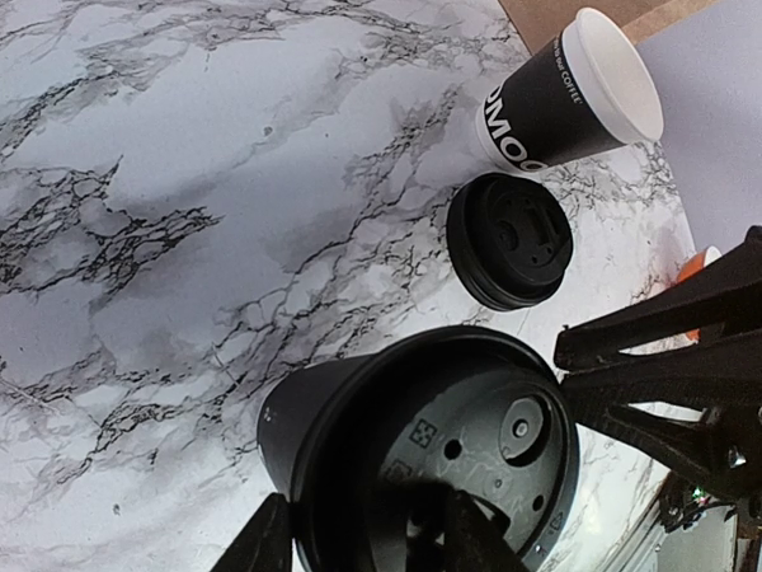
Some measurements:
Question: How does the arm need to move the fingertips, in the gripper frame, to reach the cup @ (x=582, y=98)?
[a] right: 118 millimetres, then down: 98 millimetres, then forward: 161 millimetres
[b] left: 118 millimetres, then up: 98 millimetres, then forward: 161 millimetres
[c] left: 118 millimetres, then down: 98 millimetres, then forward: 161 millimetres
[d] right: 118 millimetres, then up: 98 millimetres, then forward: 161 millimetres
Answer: [d]

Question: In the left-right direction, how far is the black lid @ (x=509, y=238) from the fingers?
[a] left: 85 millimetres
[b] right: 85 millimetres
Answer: [b]

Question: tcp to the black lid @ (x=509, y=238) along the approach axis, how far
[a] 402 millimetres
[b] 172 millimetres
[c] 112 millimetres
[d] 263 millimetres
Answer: [b]

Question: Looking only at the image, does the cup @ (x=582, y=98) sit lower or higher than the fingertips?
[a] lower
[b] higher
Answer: [b]

